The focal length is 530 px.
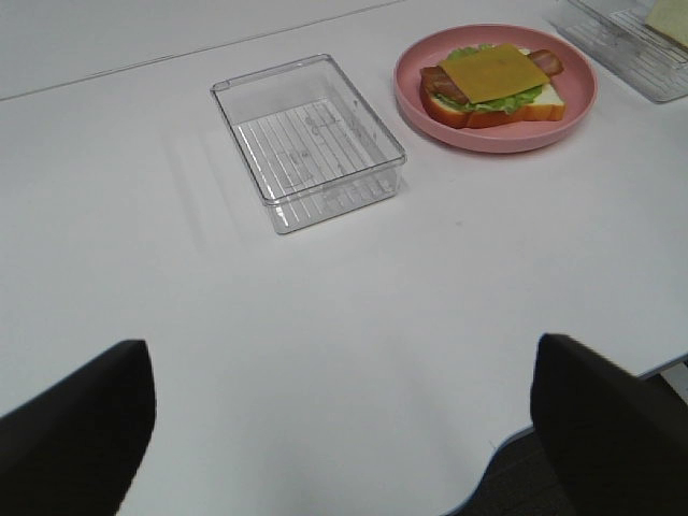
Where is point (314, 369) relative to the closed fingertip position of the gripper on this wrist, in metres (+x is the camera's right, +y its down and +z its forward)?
(-0.020, 0.067, 0.266)

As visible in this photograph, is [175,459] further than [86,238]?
No

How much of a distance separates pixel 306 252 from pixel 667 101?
423 mm

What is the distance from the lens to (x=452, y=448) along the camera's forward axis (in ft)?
1.14

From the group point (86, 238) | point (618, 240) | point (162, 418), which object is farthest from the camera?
point (86, 238)

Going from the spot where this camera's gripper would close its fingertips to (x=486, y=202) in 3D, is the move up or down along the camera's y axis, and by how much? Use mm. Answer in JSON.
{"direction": "up", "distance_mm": 61}

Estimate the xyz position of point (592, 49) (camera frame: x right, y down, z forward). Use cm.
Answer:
(29.8, -21.9, 63.6)

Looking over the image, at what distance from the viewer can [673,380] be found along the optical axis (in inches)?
15.64

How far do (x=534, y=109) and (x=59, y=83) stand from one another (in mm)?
552

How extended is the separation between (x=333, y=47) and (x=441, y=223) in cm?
31.9

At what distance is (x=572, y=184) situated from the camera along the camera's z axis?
0.50m

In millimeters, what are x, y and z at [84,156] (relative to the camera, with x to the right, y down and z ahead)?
(-268, -81, 557)

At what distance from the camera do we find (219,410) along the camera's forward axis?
1.215 feet

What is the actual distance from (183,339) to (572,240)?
33.0 centimetres

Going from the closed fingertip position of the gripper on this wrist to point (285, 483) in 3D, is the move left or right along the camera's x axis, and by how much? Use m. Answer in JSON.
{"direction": "left", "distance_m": 0.036}

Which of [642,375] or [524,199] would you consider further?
[524,199]

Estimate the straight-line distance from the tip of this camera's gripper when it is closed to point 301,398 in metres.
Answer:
0.27

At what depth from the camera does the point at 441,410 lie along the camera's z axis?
0.36 m

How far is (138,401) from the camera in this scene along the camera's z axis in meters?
0.11

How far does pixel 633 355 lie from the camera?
383 mm

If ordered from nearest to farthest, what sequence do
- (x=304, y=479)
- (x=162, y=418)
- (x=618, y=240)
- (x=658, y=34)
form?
(x=304, y=479)
(x=162, y=418)
(x=618, y=240)
(x=658, y=34)

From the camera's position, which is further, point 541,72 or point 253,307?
point 541,72

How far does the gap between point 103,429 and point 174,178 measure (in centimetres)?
45.9

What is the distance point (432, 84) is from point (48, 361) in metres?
0.43

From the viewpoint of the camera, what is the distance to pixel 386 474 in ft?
1.11

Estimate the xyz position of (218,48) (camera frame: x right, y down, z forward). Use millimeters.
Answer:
(-159, -239, 686)

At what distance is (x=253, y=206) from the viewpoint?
0.50 m
